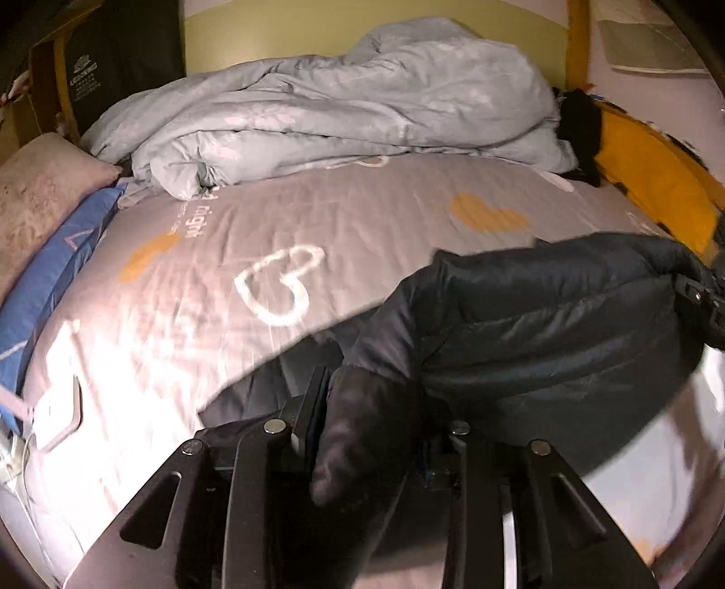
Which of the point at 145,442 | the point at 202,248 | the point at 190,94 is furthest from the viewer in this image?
the point at 190,94

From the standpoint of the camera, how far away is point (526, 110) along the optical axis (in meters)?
0.438

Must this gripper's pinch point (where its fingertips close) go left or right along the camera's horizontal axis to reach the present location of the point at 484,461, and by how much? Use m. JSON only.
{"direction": "right", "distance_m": 0.033}

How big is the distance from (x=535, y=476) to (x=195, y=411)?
26.4 centimetres

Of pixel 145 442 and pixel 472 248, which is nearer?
pixel 145 442

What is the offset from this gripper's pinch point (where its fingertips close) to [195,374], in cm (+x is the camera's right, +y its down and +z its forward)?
(-16.7, 3.9, 10.9)

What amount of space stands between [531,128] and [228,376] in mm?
764

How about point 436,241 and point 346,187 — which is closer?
point 436,241

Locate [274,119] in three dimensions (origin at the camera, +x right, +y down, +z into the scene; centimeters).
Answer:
(-16.6, -35.2, 43.5)

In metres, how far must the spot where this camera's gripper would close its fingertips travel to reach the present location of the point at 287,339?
0.161

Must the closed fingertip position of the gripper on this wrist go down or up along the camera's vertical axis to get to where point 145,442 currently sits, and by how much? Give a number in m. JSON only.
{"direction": "down", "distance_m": 0.104}

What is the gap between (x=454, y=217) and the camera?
0.393 metres

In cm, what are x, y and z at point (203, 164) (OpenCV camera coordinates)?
(-33.1, -29.0, 46.5)

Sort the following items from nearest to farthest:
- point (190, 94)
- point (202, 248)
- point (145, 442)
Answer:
point (145, 442) < point (202, 248) < point (190, 94)

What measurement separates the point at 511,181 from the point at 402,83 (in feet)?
1.070

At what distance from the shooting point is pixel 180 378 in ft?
0.774

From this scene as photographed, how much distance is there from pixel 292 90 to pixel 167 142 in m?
0.307

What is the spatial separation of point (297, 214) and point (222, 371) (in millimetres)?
281

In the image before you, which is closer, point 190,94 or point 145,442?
point 145,442

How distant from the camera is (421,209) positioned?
41.0 cm

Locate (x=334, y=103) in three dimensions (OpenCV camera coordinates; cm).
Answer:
(-5.5, -41.3, 47.1)

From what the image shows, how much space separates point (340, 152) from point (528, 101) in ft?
1.514

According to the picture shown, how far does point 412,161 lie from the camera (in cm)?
52.4

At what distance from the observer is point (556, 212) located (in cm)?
40.5

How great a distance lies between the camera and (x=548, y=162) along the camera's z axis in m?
0.503

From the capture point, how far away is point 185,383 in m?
0.232

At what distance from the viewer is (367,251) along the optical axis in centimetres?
35.8
